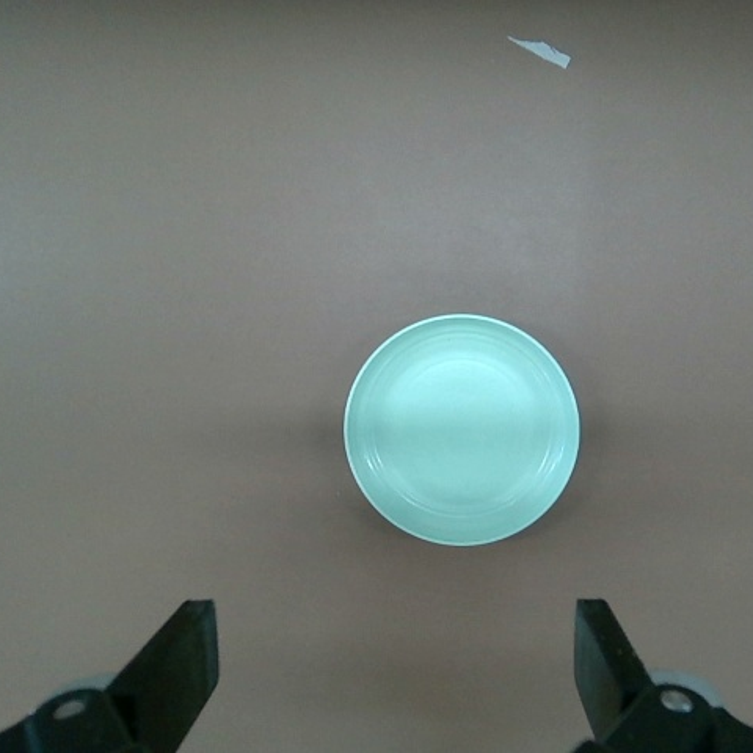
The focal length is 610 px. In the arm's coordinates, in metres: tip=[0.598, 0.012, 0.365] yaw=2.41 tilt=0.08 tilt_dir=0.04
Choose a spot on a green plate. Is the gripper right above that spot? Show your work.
Green plate: at (460, 414)
Spot straight below the gripper: (447, 395)
Gap right in the picture: about 0.010 m
Gap up in the picture: about -0.018 m
Picture right, in the arm's axes = (cos(yaw), sin(yaw)) = (cos(2.41), sin(2.41)) = (-0.744, 0.668)
Picture up, in the arm's axes = (-sin(yaw), cos(yaw)) = (-0.668, -0.744)
Move = gap right * picture right + gap up * picture up = 0.010 * (-0.744, 0.668) + (-0.018) * (-0.668, -0.744) = (0.005, 0.020) m
Goal = tip + move = (0.598, 0.012) + (0.005, 0.020) = (0.603, 0.032) m
Distance to move = sqrt(0.005^2 + 0.020^2) = 0.021 m
Lined up (within 0.02 m)? 0.021 >= 0.02, so no
